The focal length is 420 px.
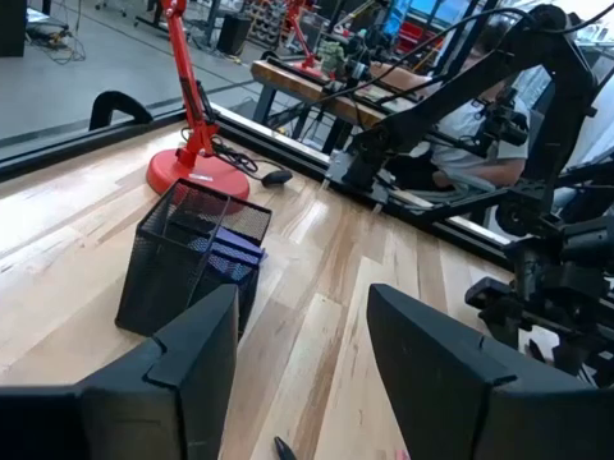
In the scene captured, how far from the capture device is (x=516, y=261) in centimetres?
59.8

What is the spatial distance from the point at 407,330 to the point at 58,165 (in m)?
0.54

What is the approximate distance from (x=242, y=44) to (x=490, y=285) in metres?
5.57

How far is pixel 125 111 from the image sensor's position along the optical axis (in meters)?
0.67

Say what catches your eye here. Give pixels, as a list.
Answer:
- black mesh organizer [189, 261]

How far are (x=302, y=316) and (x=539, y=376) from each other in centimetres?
38.9

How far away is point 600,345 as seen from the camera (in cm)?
53.6

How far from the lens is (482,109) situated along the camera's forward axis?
721 mm

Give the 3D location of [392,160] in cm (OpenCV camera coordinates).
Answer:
(15.8, -13.2, 80.2)

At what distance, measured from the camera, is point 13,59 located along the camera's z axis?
2924 millimetres

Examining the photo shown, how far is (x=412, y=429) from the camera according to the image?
0.278 feet

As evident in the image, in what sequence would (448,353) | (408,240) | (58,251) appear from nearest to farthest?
(448,353) < (58,251) < (408,240)

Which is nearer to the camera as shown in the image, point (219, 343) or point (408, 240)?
point (219, 343)

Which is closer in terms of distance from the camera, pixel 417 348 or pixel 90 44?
pixel 417 348

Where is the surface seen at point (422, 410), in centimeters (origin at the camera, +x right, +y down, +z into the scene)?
(2.2, 3.4, 8.0)

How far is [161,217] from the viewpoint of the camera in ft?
1.11

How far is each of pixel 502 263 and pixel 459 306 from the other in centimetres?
23.6

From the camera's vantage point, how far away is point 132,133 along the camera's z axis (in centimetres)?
64.4
